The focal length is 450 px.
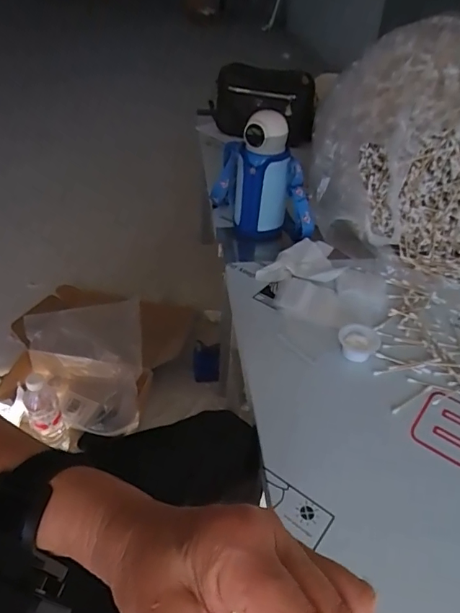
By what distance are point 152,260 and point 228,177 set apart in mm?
763

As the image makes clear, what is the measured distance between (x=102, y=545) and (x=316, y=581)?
101mm

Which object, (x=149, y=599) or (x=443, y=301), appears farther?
(x=443, y=301)

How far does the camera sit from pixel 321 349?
0.614 m

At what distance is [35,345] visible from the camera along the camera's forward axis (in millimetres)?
1088

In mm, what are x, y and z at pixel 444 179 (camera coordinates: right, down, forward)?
(349, -207, 738)

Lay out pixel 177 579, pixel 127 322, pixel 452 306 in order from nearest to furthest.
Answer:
pixel 177 579, pixel 452 306, pixel 127 322

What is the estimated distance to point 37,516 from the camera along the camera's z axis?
9.27 inches

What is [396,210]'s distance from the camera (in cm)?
74.8

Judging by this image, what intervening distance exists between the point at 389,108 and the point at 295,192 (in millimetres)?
206

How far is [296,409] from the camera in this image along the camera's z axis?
1.832 feet

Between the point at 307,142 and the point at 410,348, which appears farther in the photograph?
the point at 307,142

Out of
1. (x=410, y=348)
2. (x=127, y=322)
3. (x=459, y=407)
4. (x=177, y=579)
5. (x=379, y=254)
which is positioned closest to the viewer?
(x=177, y=579)

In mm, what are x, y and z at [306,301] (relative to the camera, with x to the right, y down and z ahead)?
(116, -7, 686)

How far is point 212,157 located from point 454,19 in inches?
24.99

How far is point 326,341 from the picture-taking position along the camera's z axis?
0.622 metres

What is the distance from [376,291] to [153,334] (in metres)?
0.871

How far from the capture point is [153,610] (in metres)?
0.182

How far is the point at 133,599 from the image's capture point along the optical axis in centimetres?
19.0

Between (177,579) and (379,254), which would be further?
(379,254)

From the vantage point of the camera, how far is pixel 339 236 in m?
0.802

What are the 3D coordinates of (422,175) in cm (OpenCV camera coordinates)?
(31.3, -21.3, 73.9)

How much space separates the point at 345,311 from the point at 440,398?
0.173m
